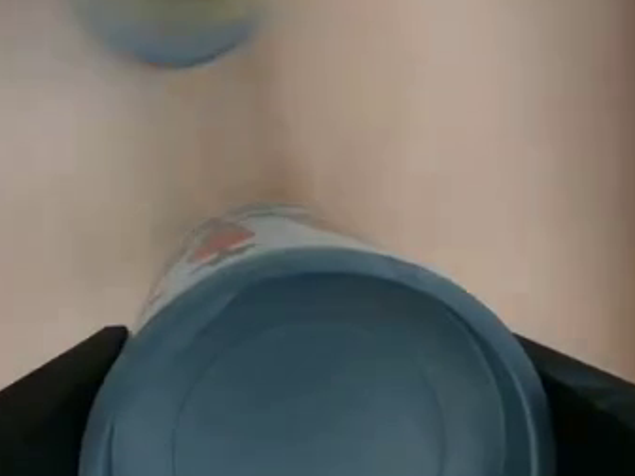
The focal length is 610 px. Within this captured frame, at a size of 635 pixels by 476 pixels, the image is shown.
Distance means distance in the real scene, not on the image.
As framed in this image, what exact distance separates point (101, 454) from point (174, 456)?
0.010 metres

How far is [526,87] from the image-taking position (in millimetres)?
208

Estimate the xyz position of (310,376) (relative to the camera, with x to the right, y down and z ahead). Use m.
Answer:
(-0.001, 0.019, 0.084)

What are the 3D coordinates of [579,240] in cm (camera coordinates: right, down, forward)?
(8.9, 0.1, 22.1)

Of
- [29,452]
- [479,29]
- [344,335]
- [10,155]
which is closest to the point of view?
[29,452]

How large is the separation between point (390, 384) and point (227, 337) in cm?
2.4

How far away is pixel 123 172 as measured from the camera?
7.10 inches

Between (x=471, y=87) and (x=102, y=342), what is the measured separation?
0.152m

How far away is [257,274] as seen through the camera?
0.077 m

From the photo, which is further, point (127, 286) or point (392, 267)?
point (127, 286)

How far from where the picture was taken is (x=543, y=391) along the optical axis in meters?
0.091

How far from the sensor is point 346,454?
0.086 meters

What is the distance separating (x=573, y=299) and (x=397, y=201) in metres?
0.074

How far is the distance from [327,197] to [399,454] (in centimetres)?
11.8

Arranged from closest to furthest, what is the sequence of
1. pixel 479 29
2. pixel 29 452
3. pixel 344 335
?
pixel 29 452, pixel 344 335, pixel 479 29

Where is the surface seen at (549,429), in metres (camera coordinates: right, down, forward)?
(0.033, 0.027, 0.091)

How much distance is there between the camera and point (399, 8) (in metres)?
0.194

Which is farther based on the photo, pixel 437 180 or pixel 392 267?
pixel 437 180

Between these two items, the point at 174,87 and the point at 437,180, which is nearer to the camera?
the point at 174,87

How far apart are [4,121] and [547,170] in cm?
17.3

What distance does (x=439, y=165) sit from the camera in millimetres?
204

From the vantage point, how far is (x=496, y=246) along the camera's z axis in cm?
21.3

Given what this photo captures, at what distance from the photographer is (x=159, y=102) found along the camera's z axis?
18.0 cm
